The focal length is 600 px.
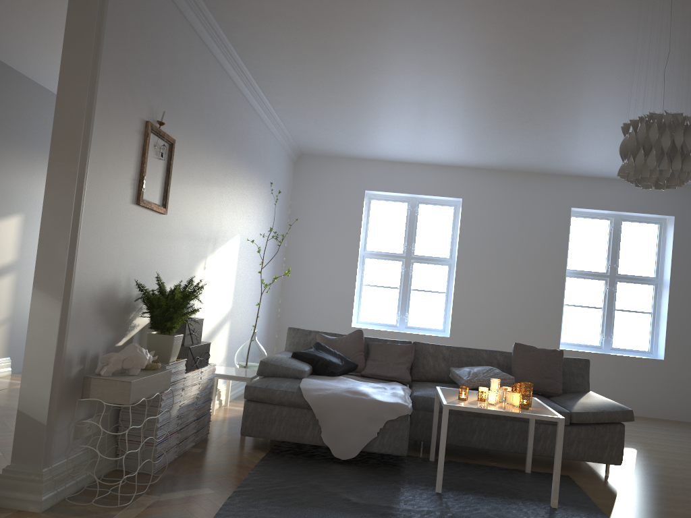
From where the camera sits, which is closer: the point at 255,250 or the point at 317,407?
the point at 317,407

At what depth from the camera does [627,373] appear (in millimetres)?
7085

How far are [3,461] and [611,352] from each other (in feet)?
21.5

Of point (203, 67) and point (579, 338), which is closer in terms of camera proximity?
point (203, 67)

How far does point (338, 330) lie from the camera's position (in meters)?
7.42

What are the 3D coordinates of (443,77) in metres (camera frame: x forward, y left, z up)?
(4.54, -0.74, 1.45)

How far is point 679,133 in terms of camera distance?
2.69 m

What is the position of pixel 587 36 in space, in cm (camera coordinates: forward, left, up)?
(365, -148, 142)

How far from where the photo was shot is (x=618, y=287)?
7389 millimetres

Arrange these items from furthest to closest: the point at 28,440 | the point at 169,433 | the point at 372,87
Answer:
the point at 372,87
the point at 169,433
the point at 28,440

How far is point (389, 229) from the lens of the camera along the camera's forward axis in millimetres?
7682

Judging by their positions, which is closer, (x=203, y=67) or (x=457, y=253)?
(x=203, y=67)

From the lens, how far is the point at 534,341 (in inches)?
283

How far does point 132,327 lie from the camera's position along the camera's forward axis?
339 cm

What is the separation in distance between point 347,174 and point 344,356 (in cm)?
337

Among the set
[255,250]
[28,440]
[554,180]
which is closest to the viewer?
[28,440]

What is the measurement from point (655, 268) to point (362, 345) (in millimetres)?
4417

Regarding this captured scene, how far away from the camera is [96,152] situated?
282cm

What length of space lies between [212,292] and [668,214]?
5515 millimetres

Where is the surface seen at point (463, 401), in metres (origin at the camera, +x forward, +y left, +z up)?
(3.58, -0.70, -0.80)

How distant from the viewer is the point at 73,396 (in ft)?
9.28

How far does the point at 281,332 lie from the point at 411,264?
1858mm

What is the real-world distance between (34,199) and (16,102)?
3.04 feet
